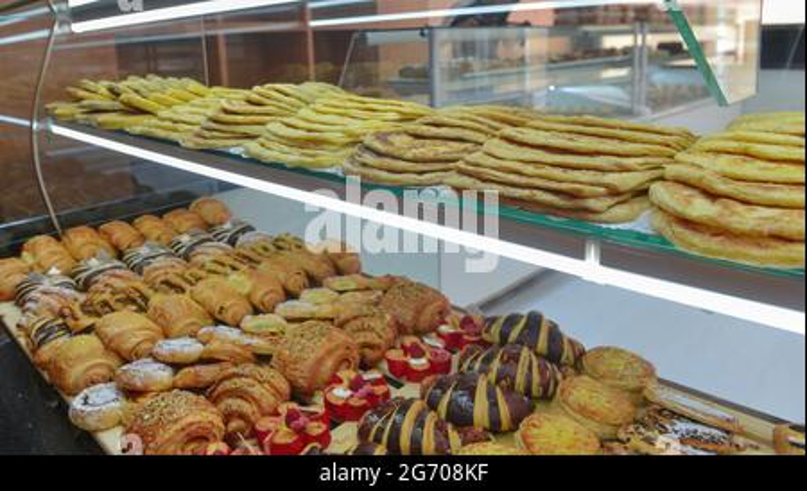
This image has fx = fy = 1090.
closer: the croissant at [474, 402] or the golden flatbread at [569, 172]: golden flatbread
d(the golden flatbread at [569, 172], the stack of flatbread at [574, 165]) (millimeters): 11
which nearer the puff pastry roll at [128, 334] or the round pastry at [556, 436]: round pastry
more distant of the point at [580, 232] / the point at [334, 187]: point at [334, 187]
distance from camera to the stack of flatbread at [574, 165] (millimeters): 986
